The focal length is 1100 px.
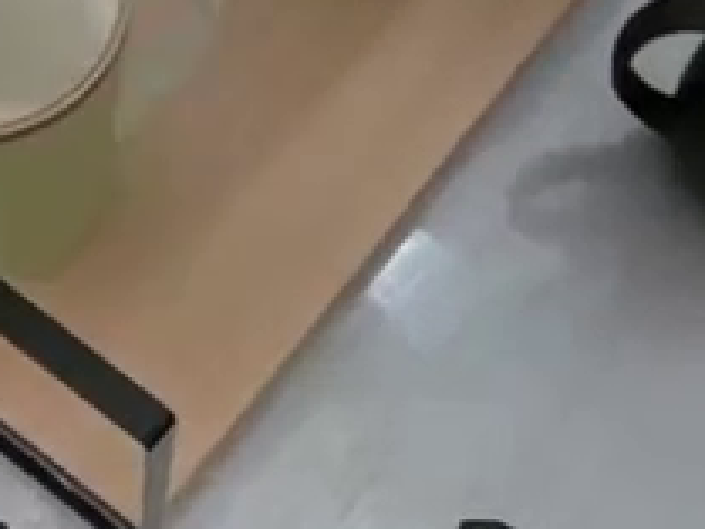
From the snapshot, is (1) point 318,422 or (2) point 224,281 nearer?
(2) point 224,281

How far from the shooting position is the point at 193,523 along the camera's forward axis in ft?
1.363

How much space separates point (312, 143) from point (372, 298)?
73 millimetres

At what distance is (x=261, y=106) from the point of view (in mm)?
443

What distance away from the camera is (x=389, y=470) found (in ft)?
1.446

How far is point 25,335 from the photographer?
0.816 ft

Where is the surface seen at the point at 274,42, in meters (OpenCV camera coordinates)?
(-0.033, -0.089, 0.457)

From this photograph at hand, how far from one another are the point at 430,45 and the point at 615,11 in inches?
5.07

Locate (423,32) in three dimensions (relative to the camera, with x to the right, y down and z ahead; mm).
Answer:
(26, -93, 472)

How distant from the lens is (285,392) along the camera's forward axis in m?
0.446

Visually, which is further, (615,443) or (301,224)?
(615,443)

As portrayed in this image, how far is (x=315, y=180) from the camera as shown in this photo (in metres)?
0.433

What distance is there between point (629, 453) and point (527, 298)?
7.6cm

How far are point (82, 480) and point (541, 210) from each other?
24.1 cm

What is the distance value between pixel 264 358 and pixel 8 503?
4.56 inches

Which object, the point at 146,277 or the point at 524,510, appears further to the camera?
the point at 524,510

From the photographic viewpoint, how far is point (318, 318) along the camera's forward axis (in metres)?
0.410

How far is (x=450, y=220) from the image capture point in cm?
49.4

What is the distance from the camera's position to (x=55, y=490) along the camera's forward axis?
0.406m

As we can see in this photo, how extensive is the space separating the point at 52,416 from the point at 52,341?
13.6 centimetres

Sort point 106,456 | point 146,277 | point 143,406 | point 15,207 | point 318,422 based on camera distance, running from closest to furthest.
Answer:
point 143,406, point 15,207, point 106,456, point 146,277, point 318,422

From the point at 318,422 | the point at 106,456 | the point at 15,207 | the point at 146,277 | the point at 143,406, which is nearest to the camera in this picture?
the point at 143,406

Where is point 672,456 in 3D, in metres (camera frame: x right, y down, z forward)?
(0.128, 0.080, 0.468)
